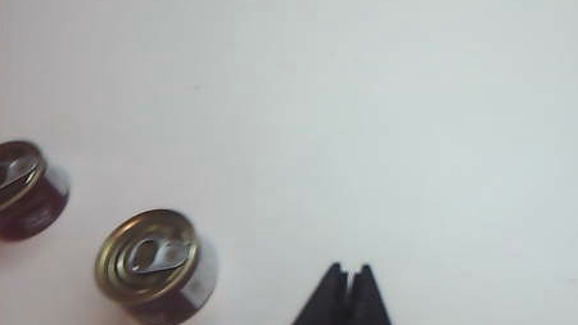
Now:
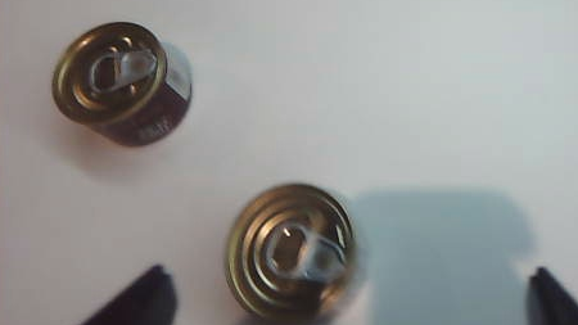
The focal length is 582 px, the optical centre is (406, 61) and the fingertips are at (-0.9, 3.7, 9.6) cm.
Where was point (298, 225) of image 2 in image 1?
[153, 238]
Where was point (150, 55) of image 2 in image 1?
[33, 158]
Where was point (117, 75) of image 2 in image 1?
[6, 176]
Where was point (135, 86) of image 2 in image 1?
[19, 182]
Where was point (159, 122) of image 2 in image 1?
[42, 212]
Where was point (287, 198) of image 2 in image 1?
[144, 222]
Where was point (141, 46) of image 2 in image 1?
[27, 154]
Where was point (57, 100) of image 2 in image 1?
out of view
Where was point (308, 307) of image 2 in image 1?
[158, 289]
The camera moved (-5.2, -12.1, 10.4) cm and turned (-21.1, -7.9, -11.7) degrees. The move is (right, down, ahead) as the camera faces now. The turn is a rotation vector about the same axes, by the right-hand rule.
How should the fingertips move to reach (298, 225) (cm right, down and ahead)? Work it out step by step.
Match in image 1: (153, 238)
Lens distortion: small
Corrected for the turn = (153, 238) rotated by (21.1, 7.9, 11.7) degrees = (242, -26)
Disparity in y = -26 - 225 = -251 px
Pixels from centre = -26 - 61 = -87 px
Depth = (focal length · move down - pixels from centre · move ahead) / disparity = (582 · (-12.1) - (-87) · 10.4) / (-251) = (-7042.2 - (-904.8)) / (-251) = -6137.4 / (-251) = 24.5 cm
Right of the camera = (x - centre x) · depth / focal length = (298 - 406) · 24.5 / 582 = -4.5 cm
Down from the camera = (y - centre y) · depth / focal length = (225 - 61) · 24.5 / 582 = 6.9 cm
Offset = (right, down, depth) - fingertips = (-4.5, 6.9, 24.5) - (-0.9, 3.7, 9.6) = (-3.6, 3.2, 14.9) cm
If I closed now, would that point be between the fingertips? no
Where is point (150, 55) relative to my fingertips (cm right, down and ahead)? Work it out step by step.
Match in image 1: (33, 158)
Lens distortion: small
Corrected for the turn = (33, 158) rotated by (21.1, 7.9, 11.7) degrees = (139, -124)
Disparity in y = -124 - 55 = -179 px
Pixels from centre = -124 - 61 = -185 px
Depth = (focal length · move down - pixels from centre · move ahead) / disparity = (582 · (-12.1) - (-185) · 10.4) / (-179) = (-7042.2 - (-1924)) / (-179) = -5118.2 / (-179) = 28.6 cm
Right of the camera = (x - centre x) · depth / focal length = (150 - 406) · 28.6 / 582 = -12.6 cm
Down from the camera = (y - centre y) · depth / focal length = (55 - 61) · 28.6 / 582 = -0.3 cm
Offset = (right, down, depth) - fingertips = (-12.6, -0.3, 28.6) - (-0.9, 3.7, 9.6) = (-11.7, -4.0, 19.0) cm
If I closed now, would that point be between the fingertips? no
